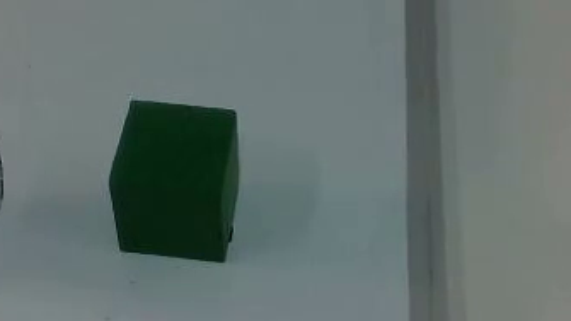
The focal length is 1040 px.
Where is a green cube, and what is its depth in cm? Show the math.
Position in the image: (174, 166)
Edge pixels: (166, 254), (182, 106)
Size in the image = sqrt((182 - 166)^2 + (254 - 106)^2) = 149 px
Real size: about 6.7 cm
Distance from the camera = focal length * real size / size in the image = 1040 * 6.7 / 149 = 46.8 cm
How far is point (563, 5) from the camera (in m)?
0.58
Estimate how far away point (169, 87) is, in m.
0.55
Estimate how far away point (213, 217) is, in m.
0.45
